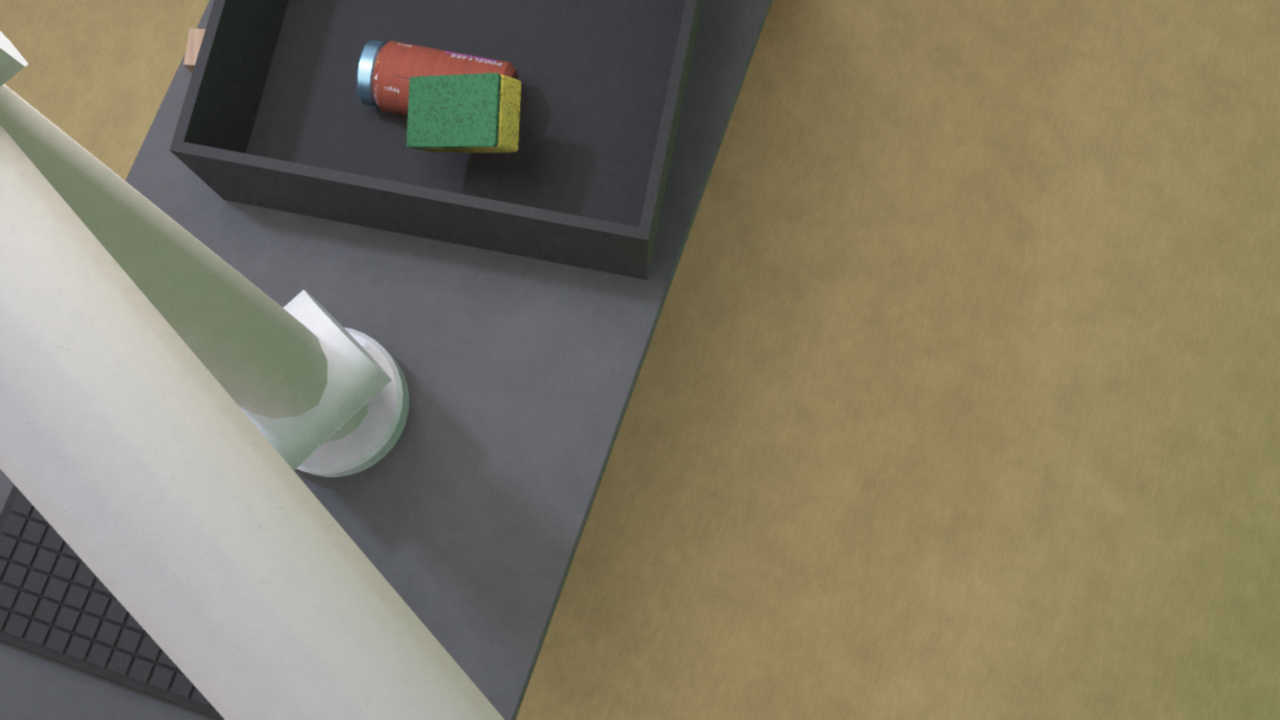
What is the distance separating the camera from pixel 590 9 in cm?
105.0

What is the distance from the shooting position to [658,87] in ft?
3.393

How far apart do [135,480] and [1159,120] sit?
5.698 feet

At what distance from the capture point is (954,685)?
1562 millimetres

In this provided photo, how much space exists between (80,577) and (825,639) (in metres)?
1.007

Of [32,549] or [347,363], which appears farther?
[32,549]

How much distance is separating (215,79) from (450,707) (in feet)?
2.314

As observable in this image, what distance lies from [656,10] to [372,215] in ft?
1.105

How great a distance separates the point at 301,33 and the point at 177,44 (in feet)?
2.787

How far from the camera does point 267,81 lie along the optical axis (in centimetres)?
103.5

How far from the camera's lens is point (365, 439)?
936mm

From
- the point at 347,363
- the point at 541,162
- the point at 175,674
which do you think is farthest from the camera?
the point at 541,162

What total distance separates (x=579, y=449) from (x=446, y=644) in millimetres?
201

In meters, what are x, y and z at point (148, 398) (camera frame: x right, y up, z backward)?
(-0.170, -0.013, -0.378)

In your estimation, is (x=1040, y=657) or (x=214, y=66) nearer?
(x=214, y=66)

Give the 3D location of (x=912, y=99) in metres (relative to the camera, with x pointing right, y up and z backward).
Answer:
(0.433, 0.414, -1.739)

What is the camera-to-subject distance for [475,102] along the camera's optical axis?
0.907 m

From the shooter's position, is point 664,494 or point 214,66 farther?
point 664,494

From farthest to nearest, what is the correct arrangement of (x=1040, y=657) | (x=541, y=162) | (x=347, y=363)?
1. (x=1040, y=657)
2. (x=541, y=162)
3. (x=347, y=363)

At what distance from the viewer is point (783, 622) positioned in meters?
1.580

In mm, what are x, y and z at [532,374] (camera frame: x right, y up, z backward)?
(-97, -13, -983)

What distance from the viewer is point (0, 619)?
3.031ft

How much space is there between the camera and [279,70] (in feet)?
3.403
